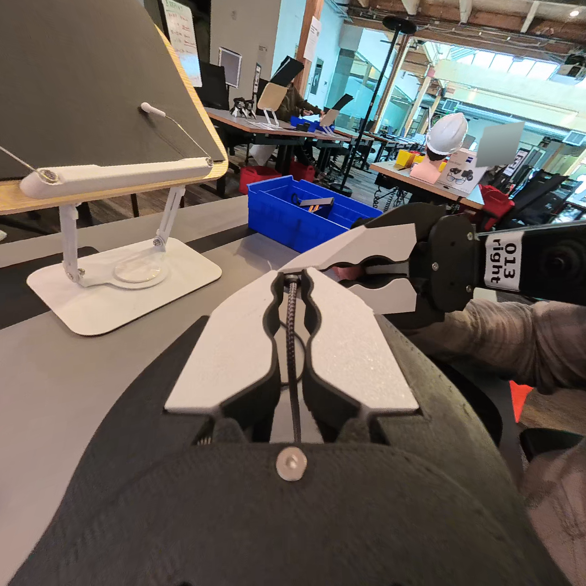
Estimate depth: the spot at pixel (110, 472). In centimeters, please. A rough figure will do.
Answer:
Approximately 5cm.
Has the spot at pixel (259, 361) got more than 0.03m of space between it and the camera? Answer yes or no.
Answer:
Yes.
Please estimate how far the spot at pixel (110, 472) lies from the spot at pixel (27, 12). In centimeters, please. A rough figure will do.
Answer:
Approximately 42cm.
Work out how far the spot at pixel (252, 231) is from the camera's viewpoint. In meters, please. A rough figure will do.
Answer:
Approximately 0.60m.
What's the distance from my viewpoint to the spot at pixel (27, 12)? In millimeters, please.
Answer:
Approximately 235mm.
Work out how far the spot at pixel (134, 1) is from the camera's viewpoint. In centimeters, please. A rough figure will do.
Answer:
Approximately 34cm.
